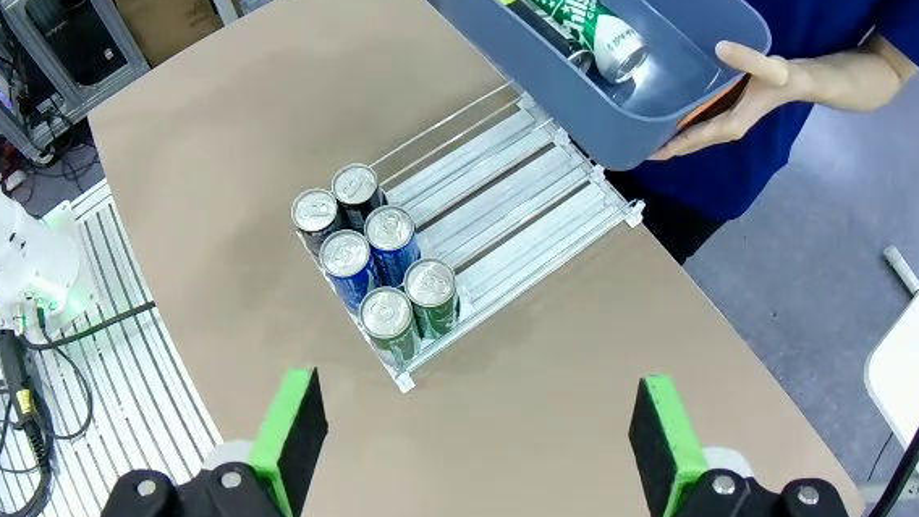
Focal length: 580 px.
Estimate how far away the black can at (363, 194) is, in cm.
62.0
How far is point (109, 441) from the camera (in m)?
0.74
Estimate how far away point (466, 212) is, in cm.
75.2
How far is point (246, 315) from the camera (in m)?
0.70
